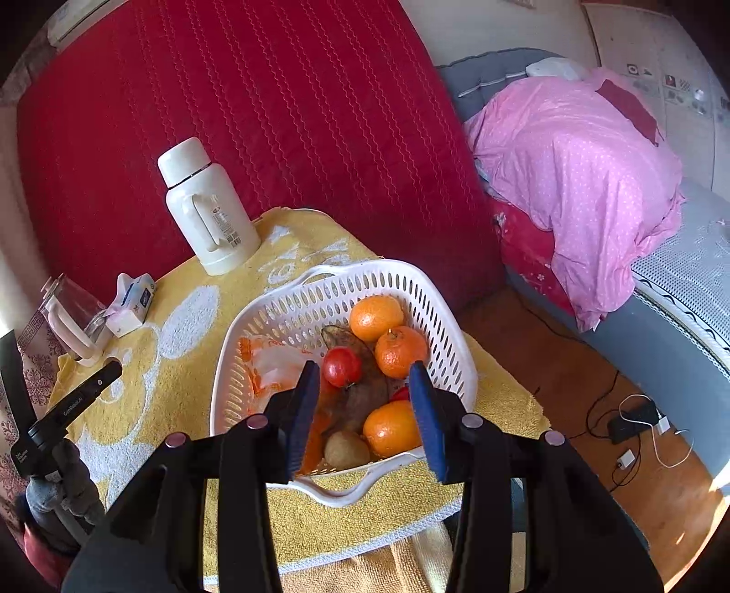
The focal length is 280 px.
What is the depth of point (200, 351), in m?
0.322
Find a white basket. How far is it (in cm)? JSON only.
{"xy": [292, 314], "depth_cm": 24.8}
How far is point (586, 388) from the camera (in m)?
0.716
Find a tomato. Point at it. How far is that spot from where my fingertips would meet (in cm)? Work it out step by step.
Where the fingertips would meet: at (363, 376), depth ≈ 12.9 cm
Tomato: at (341, 365), depth ≈ 19.0 cm
Ahead = object depth - fingertip depth = 19.0 - 12.9 = 6.1 cm
Right of the fingertips ≈ -1.5 cm
Down from the fingertips ≈ 0.9 cm
Total distance = √(ahead² + right² + down²) = √(6.1² + (-1.5)² + 0.9²) = 6.3 cm
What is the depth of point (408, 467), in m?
0.167
